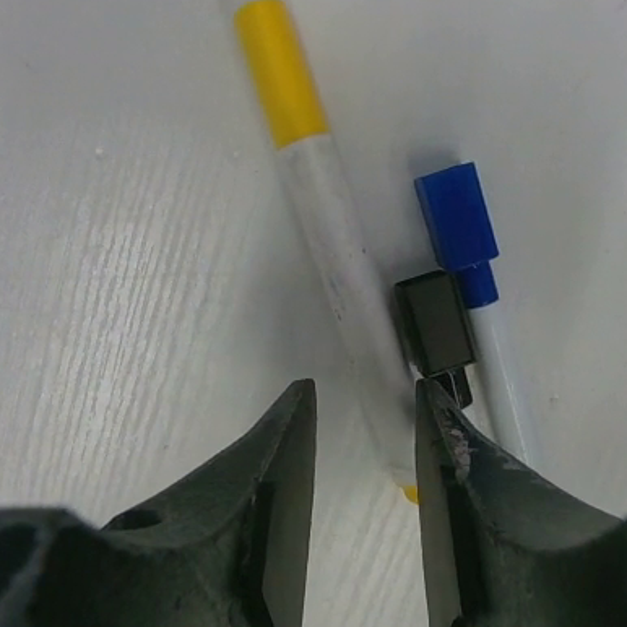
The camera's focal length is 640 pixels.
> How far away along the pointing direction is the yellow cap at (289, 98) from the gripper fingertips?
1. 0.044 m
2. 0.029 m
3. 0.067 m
1
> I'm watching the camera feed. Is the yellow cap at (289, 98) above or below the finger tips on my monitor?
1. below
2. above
2
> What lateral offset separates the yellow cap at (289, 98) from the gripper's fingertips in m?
0.016 m left
